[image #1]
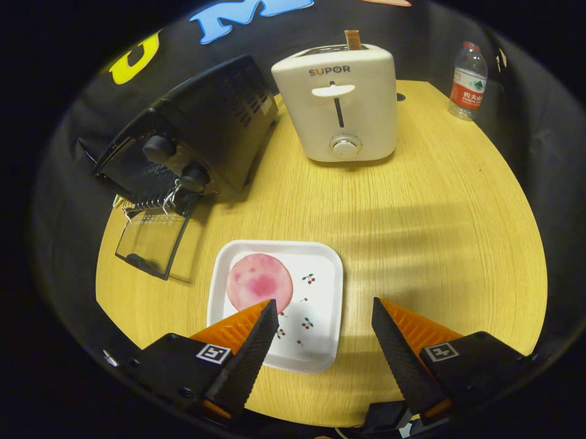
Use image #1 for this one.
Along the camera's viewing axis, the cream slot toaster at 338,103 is sixteen centimetres out.
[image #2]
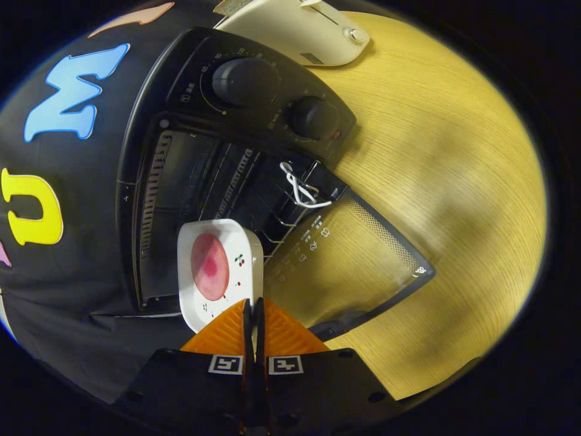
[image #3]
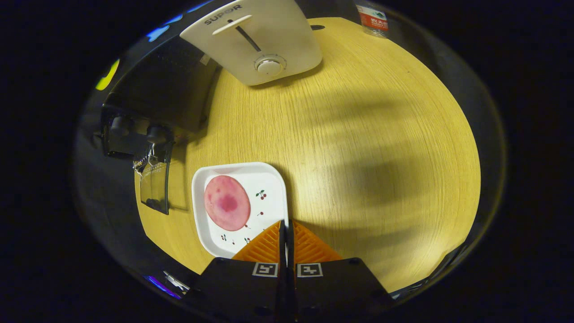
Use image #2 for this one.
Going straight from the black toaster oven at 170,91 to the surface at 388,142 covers nineteen centimetres.
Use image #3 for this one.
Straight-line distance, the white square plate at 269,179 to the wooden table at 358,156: nine centimetres.
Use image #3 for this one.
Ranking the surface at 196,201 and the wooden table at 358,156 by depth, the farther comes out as the surface at 196,201.
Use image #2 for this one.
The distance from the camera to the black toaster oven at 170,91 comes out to seven centimetres.
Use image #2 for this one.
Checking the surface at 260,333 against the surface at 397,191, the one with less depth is the surface at 260,333.
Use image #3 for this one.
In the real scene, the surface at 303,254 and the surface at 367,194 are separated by eight centimetres, point to point.
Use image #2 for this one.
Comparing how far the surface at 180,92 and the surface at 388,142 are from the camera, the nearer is the surface at 180,92.
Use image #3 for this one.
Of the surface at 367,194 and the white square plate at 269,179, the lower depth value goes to the surface at 367,194.
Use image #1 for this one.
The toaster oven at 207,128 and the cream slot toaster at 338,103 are fourteen centimetres apart.
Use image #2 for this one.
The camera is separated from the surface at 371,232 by seventeen centimetres.
